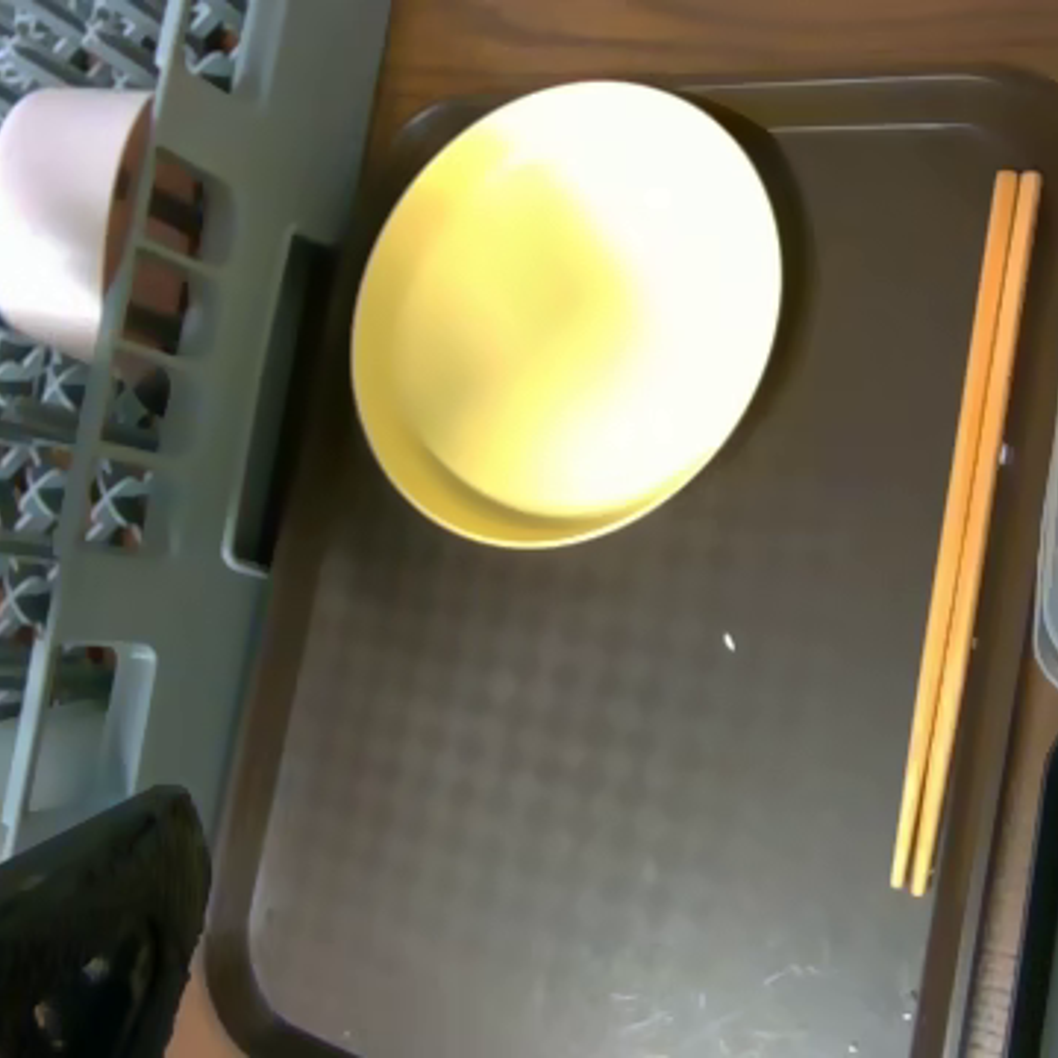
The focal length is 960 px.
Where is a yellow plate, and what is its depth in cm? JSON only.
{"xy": [565, 318], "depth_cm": 38.2}
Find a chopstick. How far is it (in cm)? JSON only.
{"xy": [1009, 292], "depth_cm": 31.4}
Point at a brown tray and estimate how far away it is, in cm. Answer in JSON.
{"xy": [559, 818], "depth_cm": 35.0}
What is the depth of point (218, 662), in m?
0.393
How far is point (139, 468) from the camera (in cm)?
36.5
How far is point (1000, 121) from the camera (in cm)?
32.4
